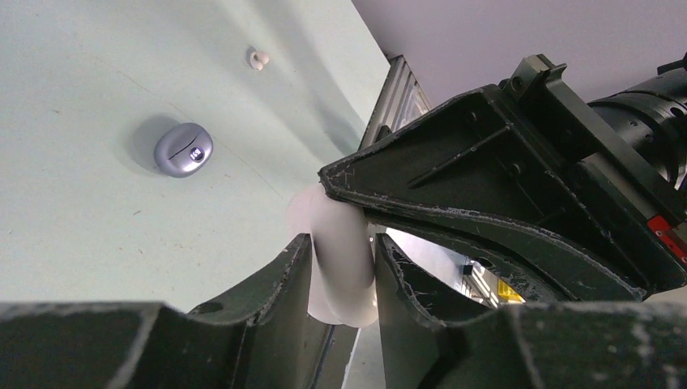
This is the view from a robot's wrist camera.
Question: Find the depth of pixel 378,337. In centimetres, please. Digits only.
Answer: 62.1

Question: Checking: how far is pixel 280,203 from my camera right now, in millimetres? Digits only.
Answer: 482

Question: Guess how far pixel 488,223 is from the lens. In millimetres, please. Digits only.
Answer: 131

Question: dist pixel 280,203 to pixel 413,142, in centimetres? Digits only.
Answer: 35.2

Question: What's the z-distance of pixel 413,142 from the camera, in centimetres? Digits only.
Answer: 15.3

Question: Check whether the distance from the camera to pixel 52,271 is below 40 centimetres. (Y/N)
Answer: Y

